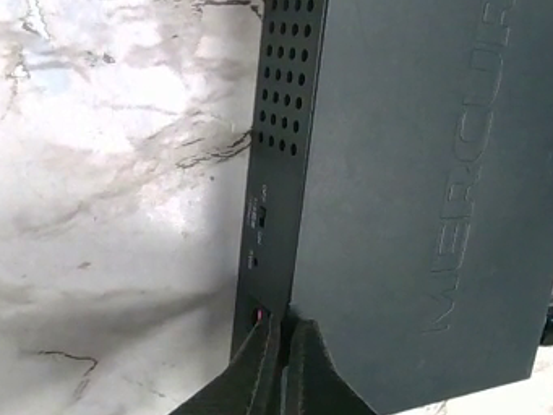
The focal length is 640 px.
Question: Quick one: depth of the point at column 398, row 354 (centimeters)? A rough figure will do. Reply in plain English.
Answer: Roughly 17 cm from the viewpoint.

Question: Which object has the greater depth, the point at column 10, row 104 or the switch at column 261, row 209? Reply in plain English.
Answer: the switch at column 261, row 209

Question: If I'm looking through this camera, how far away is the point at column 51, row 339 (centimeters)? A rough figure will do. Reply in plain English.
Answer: 15 cm, roughly.

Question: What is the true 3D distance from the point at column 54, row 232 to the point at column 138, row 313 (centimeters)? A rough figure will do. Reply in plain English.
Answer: Roughly 3 cm.

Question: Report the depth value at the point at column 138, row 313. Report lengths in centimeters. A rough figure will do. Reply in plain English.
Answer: It's about 15 cm away.

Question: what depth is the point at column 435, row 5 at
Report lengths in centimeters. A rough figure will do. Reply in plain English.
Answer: Approximately 14 cm.

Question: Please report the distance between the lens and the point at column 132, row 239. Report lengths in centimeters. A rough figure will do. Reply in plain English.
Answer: The depth is 15 cm.

